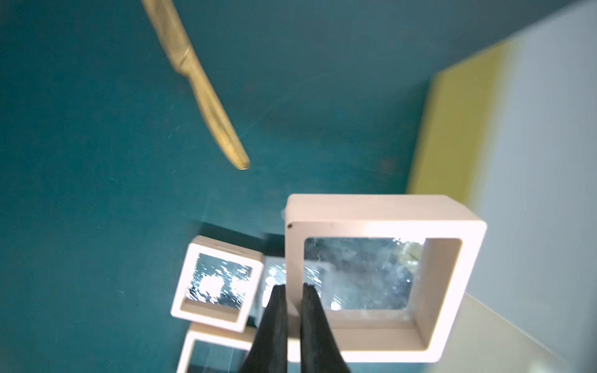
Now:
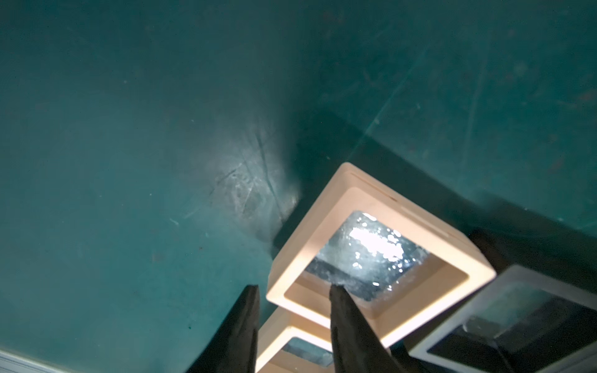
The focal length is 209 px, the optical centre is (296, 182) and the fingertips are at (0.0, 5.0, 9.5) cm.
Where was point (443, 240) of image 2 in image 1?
[235, 255]
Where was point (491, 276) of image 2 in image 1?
[262, 265]
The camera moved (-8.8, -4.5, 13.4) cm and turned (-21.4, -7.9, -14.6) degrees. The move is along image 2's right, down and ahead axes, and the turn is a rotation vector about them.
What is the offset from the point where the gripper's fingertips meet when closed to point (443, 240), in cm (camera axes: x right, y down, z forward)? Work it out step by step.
Match in image 1: (235, 255)
Lens distortion: small
Corrected for the turn = (235, 255) rotated by (21.4, 7.9, 14.6) degrees = (262, 161)
Shift in x = 262 - 443 = -181 px
Pixels from centre = 262 - 296 = -34 px
Depth = (focal length * move right - pixels from centre * move ahead) / shift = (209 * (-8.8) - (-34) * 13.4) / (-181) = (-1839.2 - (-455.6)) / (-181) = -1383.6 / (-181) = 7.6 cm
Right of the camera = (x - centre x) * depth / focal length = (443 - 296) * 7.6 / 209 = 5.3 cm
Down from the camera = (y - centre y) * depth / focal length = (240 - 182) * 7.6 / 209 = 2.1 cm
From the fingertips = (right, down, depth) - fingertips = (5.3, 2.1, 7.6) - (0.0, 5.0, 9.5) = (5.3, -2.9, -1.9) cm
If I closed now, would that point be between the fingertips? no
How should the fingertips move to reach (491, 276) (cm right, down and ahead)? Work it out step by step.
Match in image 1: (262, 265)
Lens distortion: small
Corrected for the turn = (262, 265) rotated by (21.4, 7.9, 14.6) degrees = (284, 176)
Shift in x = 284 - 491 = -207 px
Pixels from centre = 284 - 296 = -12 px
Depth = (focal length * move right - pixels from centre * move ahead) / shift = (209 * (-8.8) - (-12) * 13.4) / (-207) = (-1839.2 - (-160.8)) / (-207) = -1678.4 / (-207) = 8.1 cm
Right of the camera: about 7.6 cm
Down from the camera: about 3.4 cm
From the fingertips = (right, down, depth) - fingertips = (7.6, 3.4, 8.1) - (0.0, 5.0, 9.5) = (7.6, -1.6, -1.4) cm
If I closed now, would that point be between the fingertips? no
